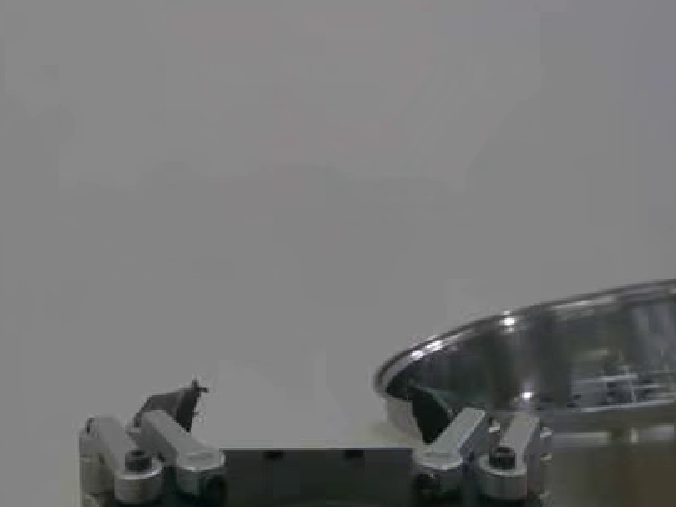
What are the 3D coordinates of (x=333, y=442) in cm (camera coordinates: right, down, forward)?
(-0.7, 22.0, 63.9)

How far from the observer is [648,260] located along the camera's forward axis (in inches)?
30.47

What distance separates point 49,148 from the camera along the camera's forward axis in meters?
0.550

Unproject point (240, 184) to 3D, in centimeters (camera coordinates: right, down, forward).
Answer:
(-11.1, -7.7, 61.0)

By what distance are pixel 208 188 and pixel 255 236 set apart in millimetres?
75

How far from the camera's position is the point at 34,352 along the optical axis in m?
0.546

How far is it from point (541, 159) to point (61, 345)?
2.020 ft

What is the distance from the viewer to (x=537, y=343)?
0.475 metres

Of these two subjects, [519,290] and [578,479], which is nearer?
[578,479]

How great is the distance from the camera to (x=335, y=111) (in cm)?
64.6

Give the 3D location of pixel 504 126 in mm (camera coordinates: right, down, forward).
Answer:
(204, -158, 716)

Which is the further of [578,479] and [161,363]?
[161,363]

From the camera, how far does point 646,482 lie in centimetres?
22.7

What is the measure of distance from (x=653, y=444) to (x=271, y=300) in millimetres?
442

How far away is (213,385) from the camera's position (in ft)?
1.969

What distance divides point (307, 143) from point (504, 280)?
0.298 metres

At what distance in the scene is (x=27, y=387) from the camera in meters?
0.544

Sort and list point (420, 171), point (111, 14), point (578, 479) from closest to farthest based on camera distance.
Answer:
point (578, 479)
point (111, 14)
point (420, 171)

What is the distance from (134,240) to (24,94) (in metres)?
0.188

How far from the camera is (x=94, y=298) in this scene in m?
0.564

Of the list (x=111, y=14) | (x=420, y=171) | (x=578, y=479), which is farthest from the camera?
(x=420, y=171)

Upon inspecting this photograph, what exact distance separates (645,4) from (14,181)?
0.819 metres
